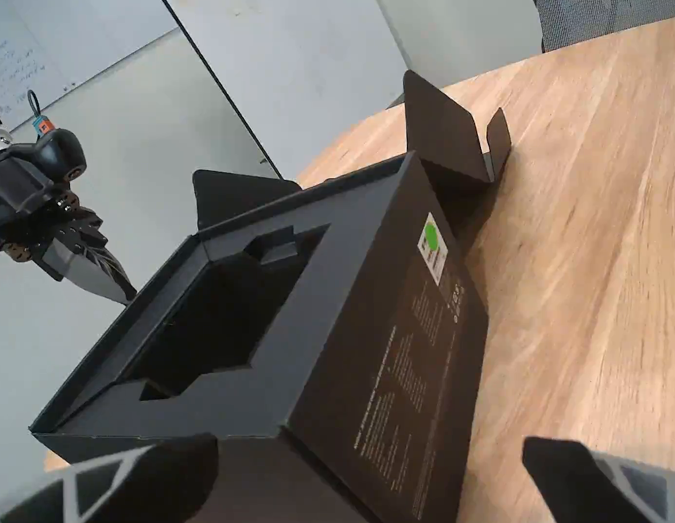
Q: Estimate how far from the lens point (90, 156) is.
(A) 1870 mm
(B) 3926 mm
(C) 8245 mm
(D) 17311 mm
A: (A)
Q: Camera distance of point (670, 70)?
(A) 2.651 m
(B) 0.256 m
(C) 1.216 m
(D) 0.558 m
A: (D)
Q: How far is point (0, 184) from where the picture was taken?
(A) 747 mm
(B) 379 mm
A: (B)
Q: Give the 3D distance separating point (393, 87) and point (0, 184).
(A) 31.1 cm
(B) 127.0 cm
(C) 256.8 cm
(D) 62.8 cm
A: (C)
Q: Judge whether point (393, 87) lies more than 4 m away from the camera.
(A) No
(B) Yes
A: (A)
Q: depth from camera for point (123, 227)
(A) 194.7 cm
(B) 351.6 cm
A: (A)
